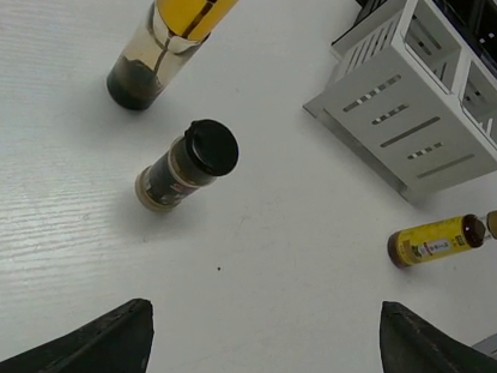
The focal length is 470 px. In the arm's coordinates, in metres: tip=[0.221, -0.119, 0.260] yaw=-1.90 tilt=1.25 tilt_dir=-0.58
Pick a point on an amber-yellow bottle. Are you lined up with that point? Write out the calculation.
Amber-yellow bottle: at (435, 240)
Where the gripper would land if it went straight down: (72, 355)
Error right in the image ≈ 0.339 m
Error up in the image ≈ 0.136 m
Image right, in the arm's axes = (cos(yaw), sin(yaw)) = (cos(-1.90), sin(-1.90)) = (-0.323, -0.946)
Image up, in the arm's axes = (-sin(yaw), cos(yaw)) = (0.946, -0.323)
Move = error right * image right + error up * image up = 0.339 * (-0.323, -0.946) + 0.136 * (0.946, -0.323) = (0.019, -0.365) m
Target = tip + move = (0.221, -0.119) + (0.019, -0.365) = (0.240, -0.484) m
Distance to move = sqrt(0.019^2 + (-0.365)^2) = 0.365 m
Lined up (within 0.02 m)? 0.365 >= 0.02, so no
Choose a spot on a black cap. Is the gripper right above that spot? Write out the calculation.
Black cap: at (211, 143)
Where the gripper would land if it went straight down: (72, 355)
Error right in the image ≈ 0.048 m
Error up in the image ≈ 0.139 m
Image right, in the arm's axes = (cos(yaw), sin(yaw)) = (cos(-1.90), sin(-1.90)) = (-0.323, -0.946)
Image up, in the arm's axes = (-sin(yaw), cos(yaw)) = (0.946, -0.323)
Move = error right * image right + error up * image up = 0.048 * (-0.323, -0.946) + 0.139 * (0.946, -0.323) = (0.116, -0.090) m
Target = tip + move = (0.221, -0.119) + (0.116, -0.090) = (0.337, -0.209) m
Distance to move = sqrt(0.116^2 + (-0.090)^2) = 0.147 m
Lined up (within 0.02 m)? 0.147 >= 0.02, so no
